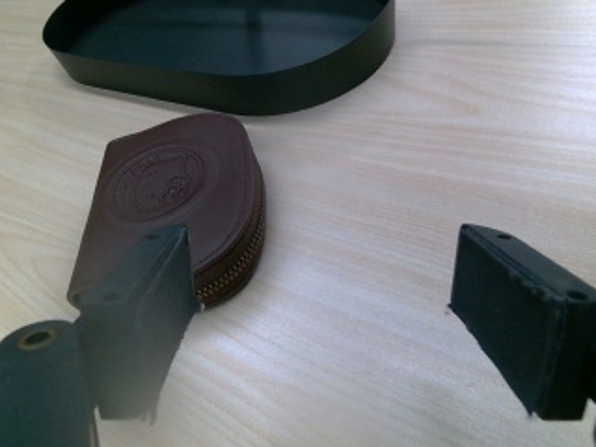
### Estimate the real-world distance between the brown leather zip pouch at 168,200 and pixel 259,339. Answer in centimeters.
7.5

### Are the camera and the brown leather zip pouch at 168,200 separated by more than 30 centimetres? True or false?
False

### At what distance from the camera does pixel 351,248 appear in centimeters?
18.2

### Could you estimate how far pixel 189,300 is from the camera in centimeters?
10.5

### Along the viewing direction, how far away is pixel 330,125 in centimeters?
23.1

